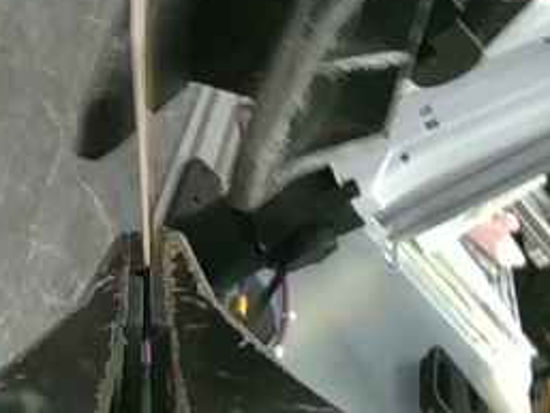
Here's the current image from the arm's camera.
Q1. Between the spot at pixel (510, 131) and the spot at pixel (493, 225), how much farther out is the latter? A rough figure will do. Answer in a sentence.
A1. With the spot at pixel (510, 131) set to zero depth, the spot at pixel (493, 225) sits at 0.66 m.

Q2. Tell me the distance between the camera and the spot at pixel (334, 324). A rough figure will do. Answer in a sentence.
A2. The estimated depth of the spot at pixel (334, 324) from the camera is 0.80 m.

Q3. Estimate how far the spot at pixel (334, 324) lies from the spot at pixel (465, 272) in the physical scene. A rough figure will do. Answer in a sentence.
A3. The distance from the spot at pixel (465, 272) to the spot at pixel (334, 324) is 0.38 m.

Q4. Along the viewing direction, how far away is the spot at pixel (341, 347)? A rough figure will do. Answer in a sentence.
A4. The z-distance from the camera to the spot at pixel (341, 347) is 0.78 m.

